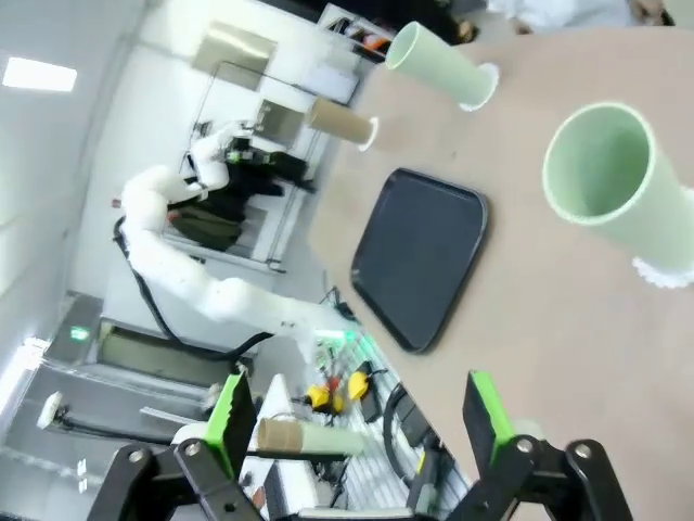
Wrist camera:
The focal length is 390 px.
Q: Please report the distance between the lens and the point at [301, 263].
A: 3.99 meters.
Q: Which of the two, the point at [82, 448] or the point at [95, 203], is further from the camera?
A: The point at [95, 203].
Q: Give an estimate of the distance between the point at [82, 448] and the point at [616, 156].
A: 3.88 meters.
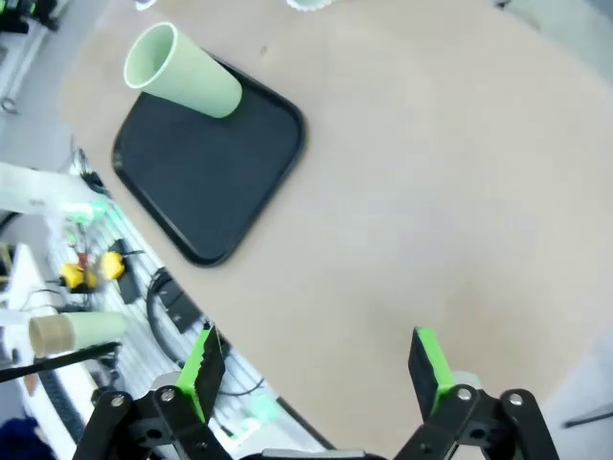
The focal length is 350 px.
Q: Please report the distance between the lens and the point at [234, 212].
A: 0.46 meters.
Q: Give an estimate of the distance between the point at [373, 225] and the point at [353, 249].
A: 0.04 meters.
